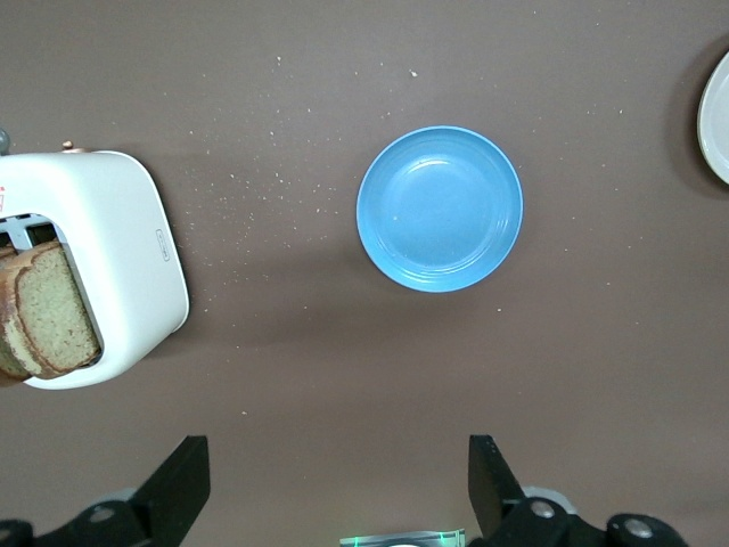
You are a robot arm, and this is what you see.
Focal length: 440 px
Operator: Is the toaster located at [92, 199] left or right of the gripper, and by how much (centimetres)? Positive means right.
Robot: -24.1
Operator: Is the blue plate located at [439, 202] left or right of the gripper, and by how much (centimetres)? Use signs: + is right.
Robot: 9.6
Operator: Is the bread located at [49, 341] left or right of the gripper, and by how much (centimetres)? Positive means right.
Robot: -25.2
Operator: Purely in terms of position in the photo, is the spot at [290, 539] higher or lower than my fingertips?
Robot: lower
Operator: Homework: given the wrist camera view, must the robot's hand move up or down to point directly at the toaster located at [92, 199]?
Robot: up
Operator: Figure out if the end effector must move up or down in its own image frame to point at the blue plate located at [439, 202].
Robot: up
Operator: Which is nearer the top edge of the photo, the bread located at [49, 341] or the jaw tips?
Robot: the bread located at [49, 341]
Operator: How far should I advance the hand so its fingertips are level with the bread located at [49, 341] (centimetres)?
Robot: 19.5
